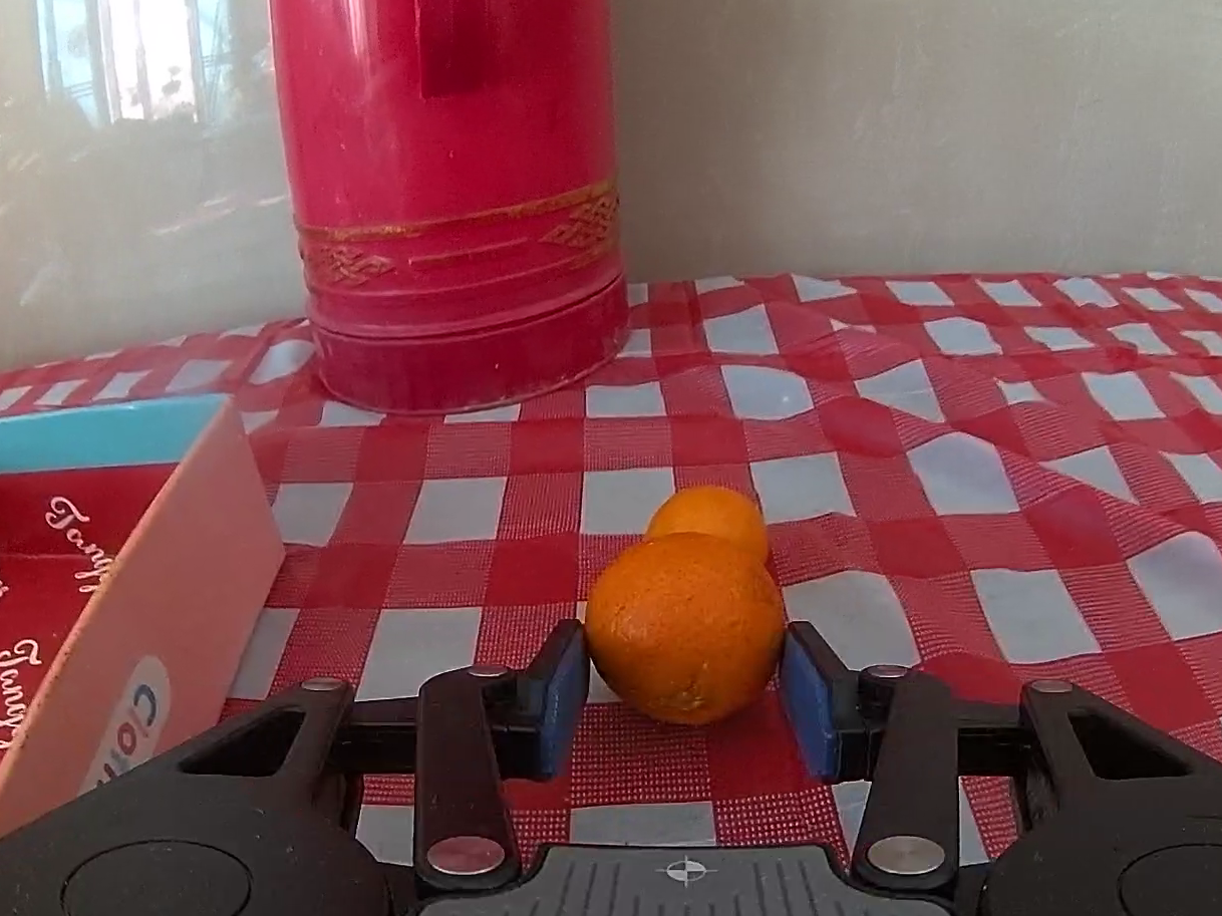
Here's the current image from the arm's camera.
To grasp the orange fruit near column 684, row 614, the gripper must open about 3.8 centimetres.
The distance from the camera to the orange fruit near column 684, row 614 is 13.6 centimetres.
